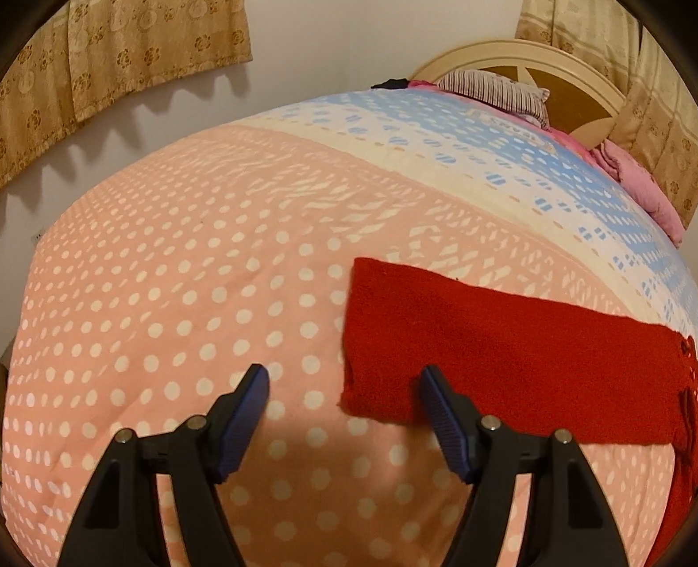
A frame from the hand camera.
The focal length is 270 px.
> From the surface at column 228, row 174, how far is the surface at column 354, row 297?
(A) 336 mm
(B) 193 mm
B
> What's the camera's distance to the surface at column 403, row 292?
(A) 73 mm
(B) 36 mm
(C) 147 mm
C
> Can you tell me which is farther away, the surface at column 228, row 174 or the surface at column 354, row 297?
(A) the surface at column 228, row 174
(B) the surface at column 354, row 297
A
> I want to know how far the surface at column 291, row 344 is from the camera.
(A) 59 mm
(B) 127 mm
B
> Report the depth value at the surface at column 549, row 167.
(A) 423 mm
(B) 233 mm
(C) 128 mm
A
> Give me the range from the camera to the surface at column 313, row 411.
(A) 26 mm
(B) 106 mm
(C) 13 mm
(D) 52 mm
B
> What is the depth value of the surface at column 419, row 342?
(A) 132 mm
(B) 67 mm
A
